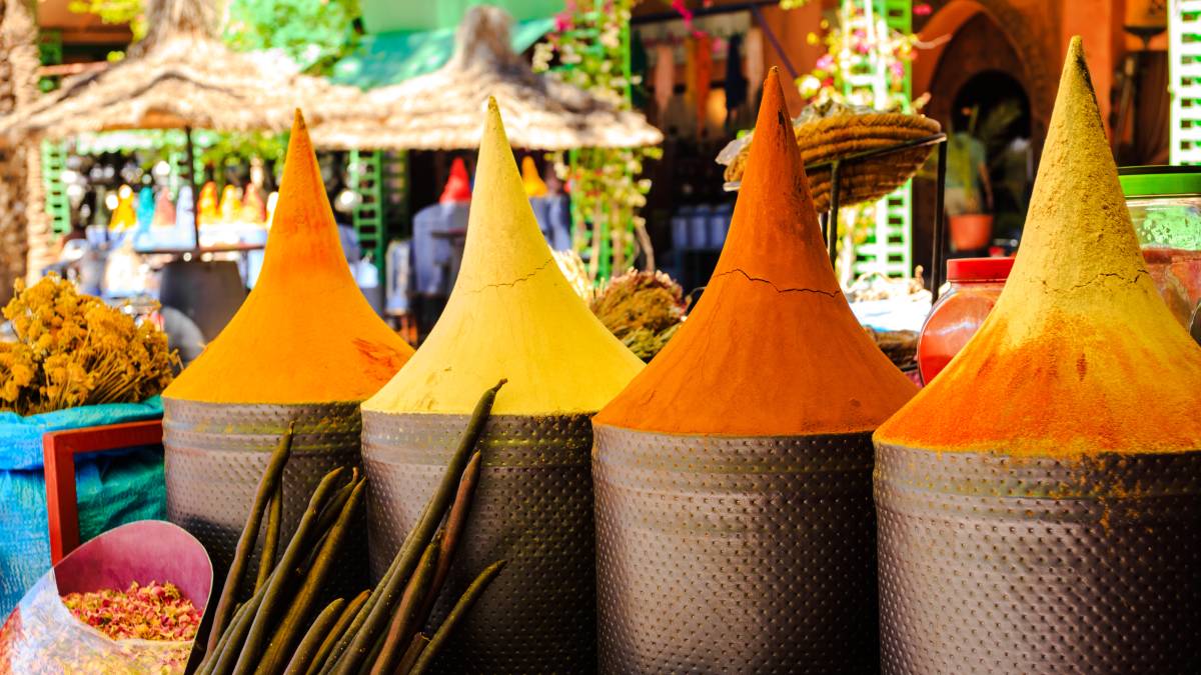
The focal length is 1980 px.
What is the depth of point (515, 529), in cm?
260.0
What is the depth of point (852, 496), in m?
2.342
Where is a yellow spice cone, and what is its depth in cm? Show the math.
Position in the image: (509, 316)
Edge pixels: (494, 102), (514, 412)
Size in the image = sqrt((514 - 494)^2 + (412 - 102)^2) = 311 px
Actual size: about 42.7 cm
Depth = focal length * actual size / size in the image = 1980 * 42.7 / 311 = 271.9 cm
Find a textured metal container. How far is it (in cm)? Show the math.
Position in the image: (735, 553)
Edge pixels: (598, 536), (875, 572)
Size in the image = sqrt((875 - 598)^2 + (572 - 536)^2) = 279 px
Actual size: about 32.9 cm
Depth = focal length * actual size / size in the image = 1980 * 32.9 / 279 = 233.5 cm
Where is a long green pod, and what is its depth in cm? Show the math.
Position in the image: (248, 535)
Edge pixels: (210, 647), (292, 422)
Size in the image = sqrt((292 - 210)^2 + (647 - 422)^2) = 239 px
Actual size: about 33.8 cm
Depth = focal length * actual size / size in the image = 1980 * 33.8 / 239 = 280.0 cm
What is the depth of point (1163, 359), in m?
2.148
